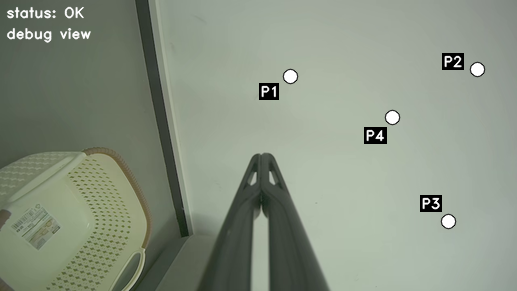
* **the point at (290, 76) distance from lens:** 12.9 inches
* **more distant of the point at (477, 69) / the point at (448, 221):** The point at (448, 221)
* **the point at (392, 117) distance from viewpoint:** 11.7 inches
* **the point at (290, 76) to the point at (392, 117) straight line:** 6.6 inches
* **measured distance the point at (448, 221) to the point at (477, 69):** 11.0 inches
